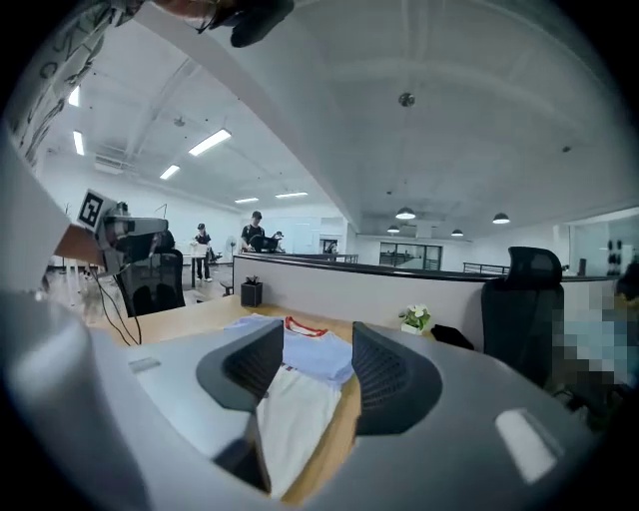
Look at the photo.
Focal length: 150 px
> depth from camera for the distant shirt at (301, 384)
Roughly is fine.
Maybe 28 cm.
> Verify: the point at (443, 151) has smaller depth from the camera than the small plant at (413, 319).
No
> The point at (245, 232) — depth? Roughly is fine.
It's 287 cm away.
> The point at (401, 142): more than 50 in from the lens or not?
Yes
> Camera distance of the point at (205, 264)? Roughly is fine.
I'd estimate 345 cm.
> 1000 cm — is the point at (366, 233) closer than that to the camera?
Yes
